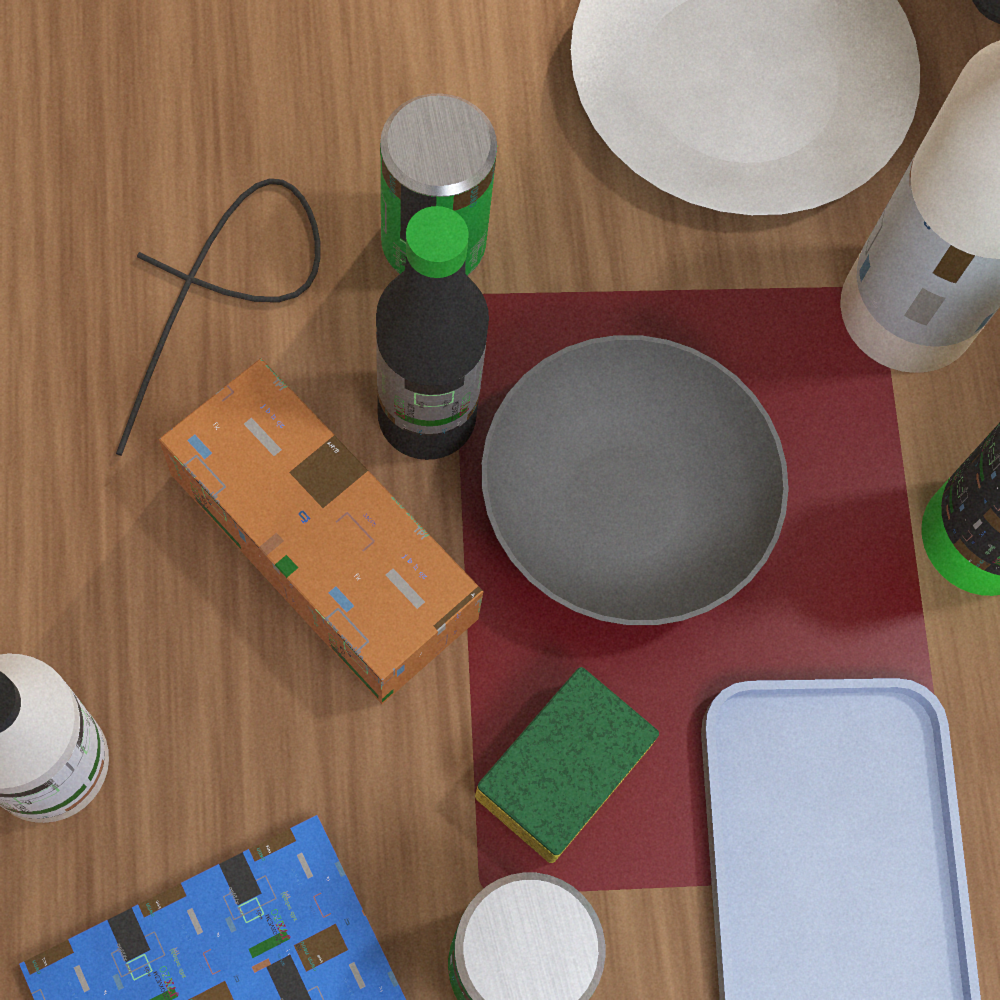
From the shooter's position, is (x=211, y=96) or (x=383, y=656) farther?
(x=211, y=96)

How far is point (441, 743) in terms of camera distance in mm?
981

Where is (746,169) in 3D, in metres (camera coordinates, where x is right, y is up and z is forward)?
(0.159, 0.213, 1.108)

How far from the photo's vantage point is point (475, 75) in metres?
1.126

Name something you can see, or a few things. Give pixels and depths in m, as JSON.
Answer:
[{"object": "bowl", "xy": [634, 480], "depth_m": 1.036}]

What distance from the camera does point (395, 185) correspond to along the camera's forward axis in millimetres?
972

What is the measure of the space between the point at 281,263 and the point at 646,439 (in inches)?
9.93

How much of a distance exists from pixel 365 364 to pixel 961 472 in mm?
359

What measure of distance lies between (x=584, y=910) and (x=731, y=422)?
32.0cm

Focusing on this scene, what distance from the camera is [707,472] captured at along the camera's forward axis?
40.77 inches

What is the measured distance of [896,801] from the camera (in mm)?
983

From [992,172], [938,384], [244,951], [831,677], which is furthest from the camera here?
[938,384]

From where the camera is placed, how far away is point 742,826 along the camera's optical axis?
97.3 centimetres

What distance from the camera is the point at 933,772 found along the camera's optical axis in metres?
0.990

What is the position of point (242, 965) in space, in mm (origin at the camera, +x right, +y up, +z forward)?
(-138, -250, 926)

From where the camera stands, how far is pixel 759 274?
42.96 inches

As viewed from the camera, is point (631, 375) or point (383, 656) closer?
point (383, 656)

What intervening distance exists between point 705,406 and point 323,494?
0.238 metres
